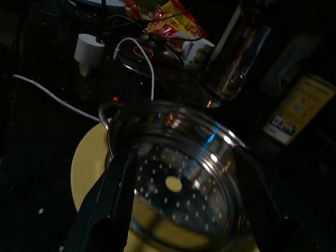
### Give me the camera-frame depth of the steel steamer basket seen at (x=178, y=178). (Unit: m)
0.225

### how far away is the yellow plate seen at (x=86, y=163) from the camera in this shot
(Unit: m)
0.167

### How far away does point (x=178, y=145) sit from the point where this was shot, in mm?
247

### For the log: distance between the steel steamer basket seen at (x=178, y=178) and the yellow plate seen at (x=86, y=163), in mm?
99

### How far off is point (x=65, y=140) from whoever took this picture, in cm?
21.1

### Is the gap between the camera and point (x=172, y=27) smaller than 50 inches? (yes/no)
Yes.

